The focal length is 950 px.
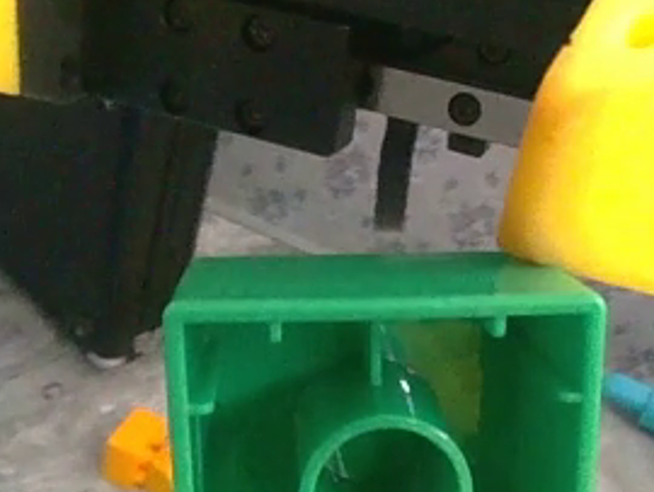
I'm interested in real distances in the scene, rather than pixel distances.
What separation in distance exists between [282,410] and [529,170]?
0.029m

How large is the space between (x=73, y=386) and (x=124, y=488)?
3.25 inches

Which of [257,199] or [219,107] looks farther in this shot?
[257,199]

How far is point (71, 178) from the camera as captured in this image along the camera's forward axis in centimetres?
53.7

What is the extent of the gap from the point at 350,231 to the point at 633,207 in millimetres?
759

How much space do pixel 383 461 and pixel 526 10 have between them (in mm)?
90

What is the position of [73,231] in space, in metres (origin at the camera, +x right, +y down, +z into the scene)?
(-0.146, -0.008, 0.554)

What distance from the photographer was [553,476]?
2.87 inches

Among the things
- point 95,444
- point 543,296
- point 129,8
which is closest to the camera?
point 543,296

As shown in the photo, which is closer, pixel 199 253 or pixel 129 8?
pixel 129 8

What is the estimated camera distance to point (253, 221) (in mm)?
781

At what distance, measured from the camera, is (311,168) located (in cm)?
81.9

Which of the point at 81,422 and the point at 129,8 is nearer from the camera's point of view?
the point at 129,8

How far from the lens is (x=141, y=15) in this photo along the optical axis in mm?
171

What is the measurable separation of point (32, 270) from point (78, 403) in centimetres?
9.2

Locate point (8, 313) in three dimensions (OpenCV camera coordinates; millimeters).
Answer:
(-207, 44, 624)

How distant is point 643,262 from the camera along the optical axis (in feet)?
0.260

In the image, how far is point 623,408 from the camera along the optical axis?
0.682 metres

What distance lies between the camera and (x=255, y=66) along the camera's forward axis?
6.56 inches

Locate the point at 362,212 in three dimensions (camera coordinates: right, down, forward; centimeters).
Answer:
(3.1, -2.9, 82.3)

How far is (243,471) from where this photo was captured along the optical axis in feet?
0.269

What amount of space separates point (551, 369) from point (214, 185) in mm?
800

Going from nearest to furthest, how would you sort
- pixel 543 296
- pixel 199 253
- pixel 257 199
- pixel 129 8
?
pixel 543 296, pixel 129 8, pixel 199 253, pixel 257 199
